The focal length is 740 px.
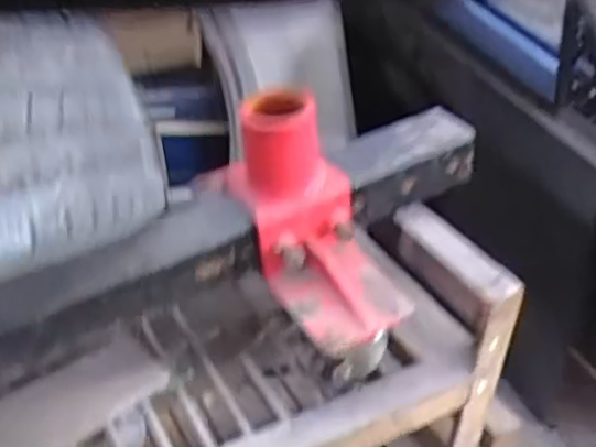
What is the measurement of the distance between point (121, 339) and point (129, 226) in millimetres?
208

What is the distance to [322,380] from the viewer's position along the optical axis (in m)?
0.858

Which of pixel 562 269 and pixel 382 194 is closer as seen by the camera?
pixel 382 194

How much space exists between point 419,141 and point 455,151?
50 millimetres

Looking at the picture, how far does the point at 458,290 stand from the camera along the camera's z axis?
2.982ft

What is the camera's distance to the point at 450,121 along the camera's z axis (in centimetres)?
94.6

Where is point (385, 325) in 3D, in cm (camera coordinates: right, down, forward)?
(9.4, 10.9, 79.8)

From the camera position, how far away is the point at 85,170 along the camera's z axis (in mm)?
659

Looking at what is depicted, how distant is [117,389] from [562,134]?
749 millimetres

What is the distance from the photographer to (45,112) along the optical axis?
2.067 ft

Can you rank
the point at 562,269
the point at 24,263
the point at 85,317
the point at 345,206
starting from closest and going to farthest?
the point at 24,263, the point at 85,317, the point at 345,206, the point at 562,269

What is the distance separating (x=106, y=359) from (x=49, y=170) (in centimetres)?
32.6

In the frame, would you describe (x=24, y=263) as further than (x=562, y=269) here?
No

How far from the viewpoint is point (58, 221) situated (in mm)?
628

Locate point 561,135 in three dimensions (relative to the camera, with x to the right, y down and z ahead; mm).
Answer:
(404, -134, 1138)

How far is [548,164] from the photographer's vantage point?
118.0cm

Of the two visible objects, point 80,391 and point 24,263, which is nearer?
point 24,263

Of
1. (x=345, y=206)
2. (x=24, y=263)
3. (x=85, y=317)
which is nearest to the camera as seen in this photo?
(x=24, y=263)

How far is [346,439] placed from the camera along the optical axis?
82.6cm

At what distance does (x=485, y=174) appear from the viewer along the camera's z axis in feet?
3.888

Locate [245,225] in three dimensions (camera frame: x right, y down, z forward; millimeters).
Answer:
(-60, 2, 846)

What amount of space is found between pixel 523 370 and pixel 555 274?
21.0cm

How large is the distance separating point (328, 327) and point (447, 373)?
0.191 m
